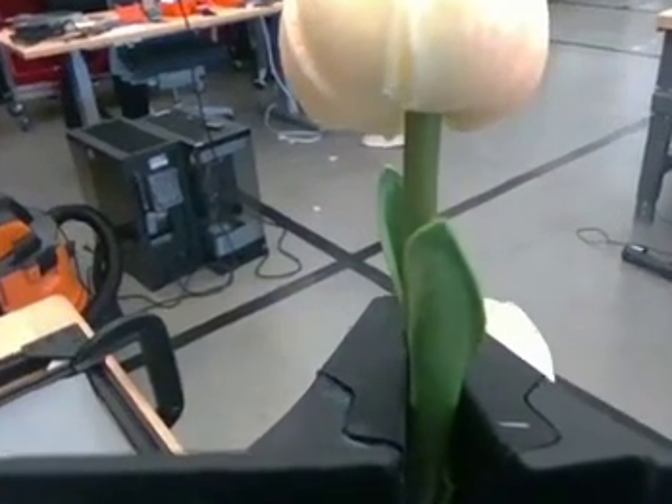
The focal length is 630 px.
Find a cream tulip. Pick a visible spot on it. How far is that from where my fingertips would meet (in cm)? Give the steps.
Where the fingertips would meet: pixel (415, 323), depth ≈ 10.9 cm
Cream tulip: pixel (411, 2), depth ≈ 7.8 cm
Ahead = object depth - fingertip depth = 7.8 - 10.9 = -3.1 cm
Right of the fingertips ≈ -0.3 cm
Down from the fingertips ≈ -4.6 cm
Total distance = sqrt(ahead^2 + right^2 + down^2) = sqrt((-3.1)^2 + (-0.3)^2 + (-4.6)^2) = 5.6 cm
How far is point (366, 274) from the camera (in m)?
2.32
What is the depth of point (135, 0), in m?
3.29
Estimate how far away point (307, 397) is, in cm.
6.9
